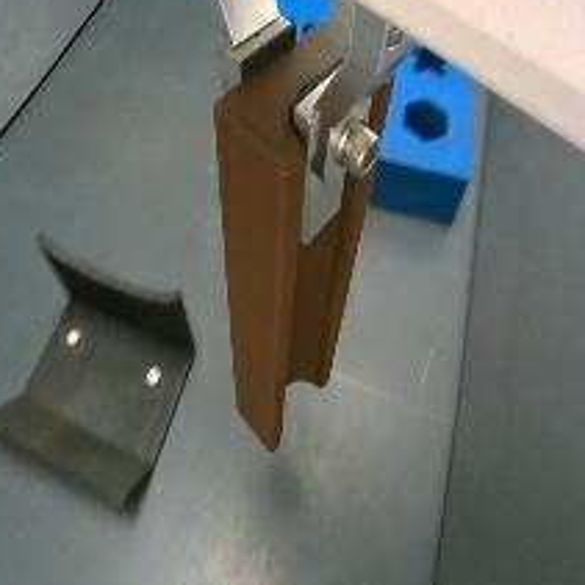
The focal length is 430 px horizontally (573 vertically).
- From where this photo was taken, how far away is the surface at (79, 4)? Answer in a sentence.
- The z-distance from the camera to the surface at (79, 4) is 517 mm.
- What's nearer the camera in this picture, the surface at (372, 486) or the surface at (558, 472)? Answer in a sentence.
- Checking the surface at (372, 486) against the surface at (558, 472), the one with less depth is the surface at (558, 472).
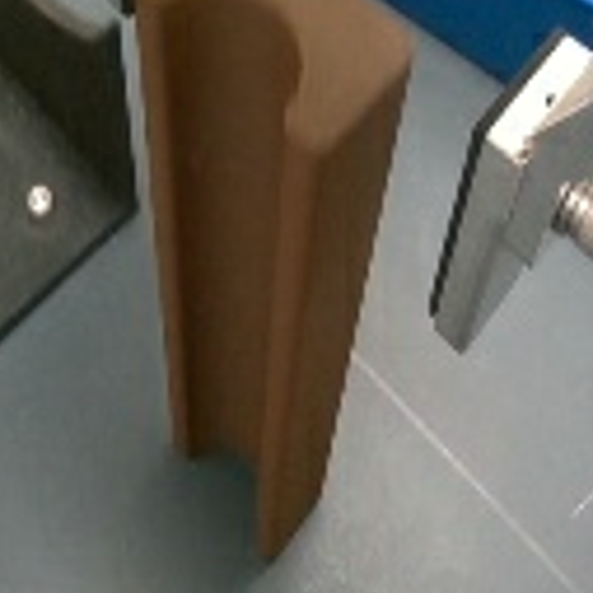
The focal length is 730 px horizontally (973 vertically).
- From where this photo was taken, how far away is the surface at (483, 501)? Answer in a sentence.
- The z-distance from the camera to the surface at (483, 501) is 256 mm.
